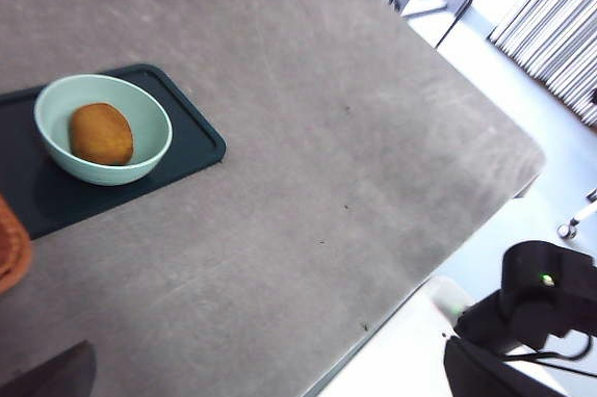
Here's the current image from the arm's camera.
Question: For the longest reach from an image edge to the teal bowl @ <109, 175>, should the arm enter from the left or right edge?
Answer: Right

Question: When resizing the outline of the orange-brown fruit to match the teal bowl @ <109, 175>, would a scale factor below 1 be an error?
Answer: Yes

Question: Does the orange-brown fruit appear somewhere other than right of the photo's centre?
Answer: Yes

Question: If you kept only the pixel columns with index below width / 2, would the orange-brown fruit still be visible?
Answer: Yes

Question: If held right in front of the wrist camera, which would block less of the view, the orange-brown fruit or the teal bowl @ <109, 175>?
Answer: The orange-brown fruit

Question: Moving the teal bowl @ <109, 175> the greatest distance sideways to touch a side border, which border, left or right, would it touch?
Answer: Right

